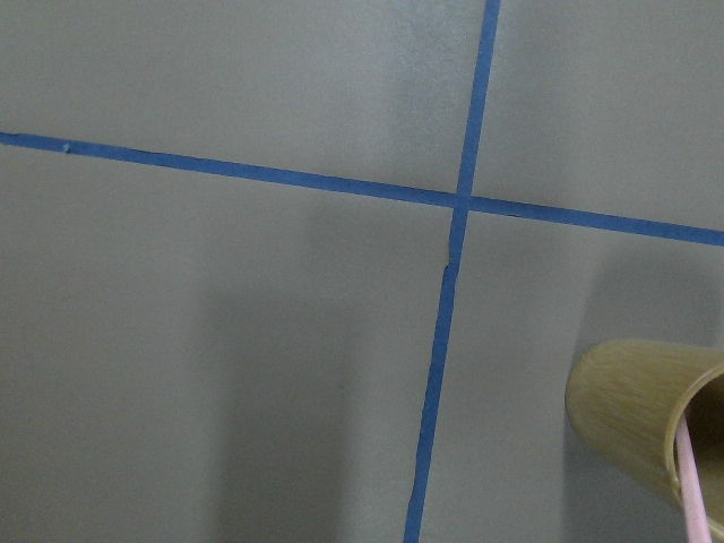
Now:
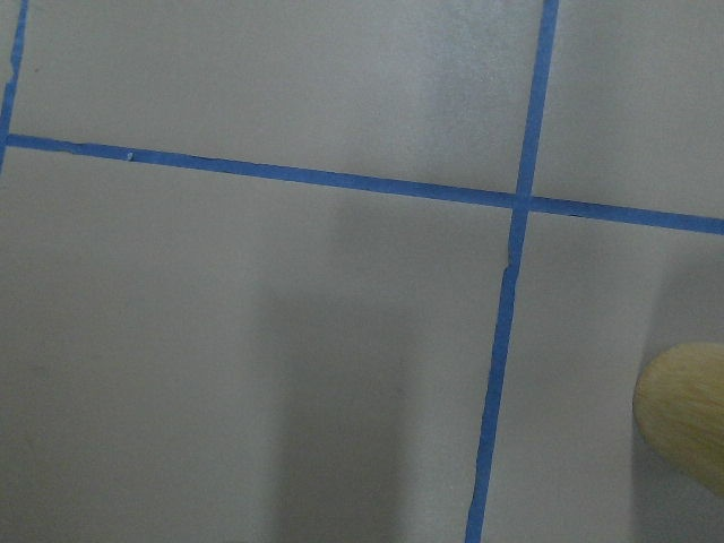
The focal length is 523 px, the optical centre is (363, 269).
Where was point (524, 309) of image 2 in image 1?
[463, 306]
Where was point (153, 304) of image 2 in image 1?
[89, 301]
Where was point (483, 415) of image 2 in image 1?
[423, 410]
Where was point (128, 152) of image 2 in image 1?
[64, 143]
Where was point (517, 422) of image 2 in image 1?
[456, 416]
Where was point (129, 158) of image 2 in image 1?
[65, 150]
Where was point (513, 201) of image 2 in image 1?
[453, 201]
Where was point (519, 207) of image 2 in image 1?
[459, 206]
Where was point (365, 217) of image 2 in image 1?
[309, 215]
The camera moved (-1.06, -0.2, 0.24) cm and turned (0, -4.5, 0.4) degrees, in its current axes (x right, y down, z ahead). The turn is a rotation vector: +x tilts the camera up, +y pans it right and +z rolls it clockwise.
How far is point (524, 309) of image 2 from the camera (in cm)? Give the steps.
Same point in image 1: (463, 306)
Lens distortion: small
Without the rotation = (463, 306) rotated by (0, 4.5, -0.4) degrees = (507, 306)
Parallax in x = 507 - 524 = -17 px
Pixels from centre = 507 - 363 = 144 px
Depth = (focal length · move right - pixels from centre · move ahead) / parallax = (523 · (-1.06) - 144 · 0.24) / (-17) = (-554.38 - 34.56) / (-17) = -588.94 / (-17) = 34.6 cm
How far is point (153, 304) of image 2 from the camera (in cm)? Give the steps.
Same point in image 1: (89, 301)
Lens distortion: small
Without the rotation = (89, 301) rotated by (0, 4.5, -0.4) degrees = (140, 302)
Parallax in x = 140 - 153 = -13 px
Pixels from centre = 140 - 363 = -223 px
Depth = (focal length · move right - pixels from centre · move ahead) / parallax = (523 · (-1.06) - (-223) · 0.24) / (-13) = (-554.38 - (-53.52)) / (-13) = -500.86 / (-13) = 38.5 cm
